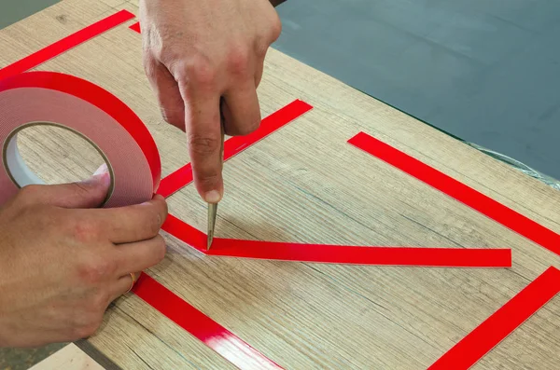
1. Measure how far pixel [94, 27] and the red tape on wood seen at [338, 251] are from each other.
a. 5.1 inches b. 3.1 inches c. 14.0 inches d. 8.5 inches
c. 14.0 inches
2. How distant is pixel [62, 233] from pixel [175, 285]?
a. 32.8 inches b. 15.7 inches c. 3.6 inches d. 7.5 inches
c. 3.6 inches
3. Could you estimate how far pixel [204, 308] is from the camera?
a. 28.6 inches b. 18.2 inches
a. 28.6 inches
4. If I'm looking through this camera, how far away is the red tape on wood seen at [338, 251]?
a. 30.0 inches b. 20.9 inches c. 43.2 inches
a. 30.0 inches
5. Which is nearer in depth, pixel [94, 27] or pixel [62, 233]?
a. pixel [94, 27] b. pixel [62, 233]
b. pixel [62, 233]
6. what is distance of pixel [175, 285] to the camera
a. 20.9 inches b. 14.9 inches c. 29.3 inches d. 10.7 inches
c. 29.3 inches
